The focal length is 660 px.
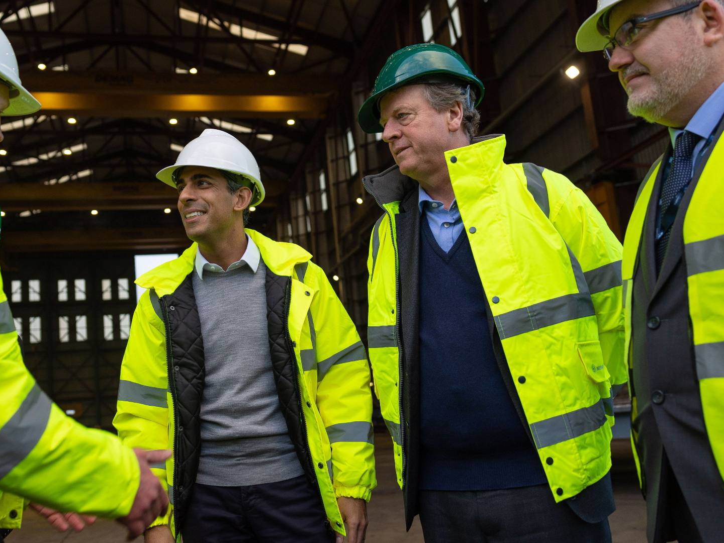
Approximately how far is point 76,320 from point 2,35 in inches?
1142

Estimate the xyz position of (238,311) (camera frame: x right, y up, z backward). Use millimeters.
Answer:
(-495, -163, -2682)

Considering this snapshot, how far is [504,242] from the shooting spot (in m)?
2.09

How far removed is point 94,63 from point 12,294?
1342cm

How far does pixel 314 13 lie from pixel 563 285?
14853 mm

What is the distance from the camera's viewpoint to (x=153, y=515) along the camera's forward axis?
152 centimetres

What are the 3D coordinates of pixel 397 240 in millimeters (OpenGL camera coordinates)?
(129, 113, -2396)

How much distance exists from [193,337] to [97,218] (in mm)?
28663

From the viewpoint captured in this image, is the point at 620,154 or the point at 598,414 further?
the point at 620,154

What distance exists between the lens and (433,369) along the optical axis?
216 centimetres

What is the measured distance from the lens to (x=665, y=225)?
1626mm

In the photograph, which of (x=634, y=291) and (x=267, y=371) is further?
(x=267, y=371)

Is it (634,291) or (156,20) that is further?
(156,20)

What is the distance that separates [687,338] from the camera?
1.50 meters

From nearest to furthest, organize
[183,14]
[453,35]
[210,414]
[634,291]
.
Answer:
[634,291], [210,414], [453,35], [183,14]

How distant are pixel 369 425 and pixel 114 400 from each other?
2835 centimetres

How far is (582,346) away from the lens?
204 cm

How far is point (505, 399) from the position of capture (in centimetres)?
203

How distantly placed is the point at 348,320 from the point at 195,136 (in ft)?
69.9

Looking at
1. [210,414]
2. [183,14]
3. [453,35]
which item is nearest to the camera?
[210,414]

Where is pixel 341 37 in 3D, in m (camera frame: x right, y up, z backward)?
(-0.50, 5.70, -16.22)

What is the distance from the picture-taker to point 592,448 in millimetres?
1948

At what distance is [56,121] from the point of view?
22.1 meters
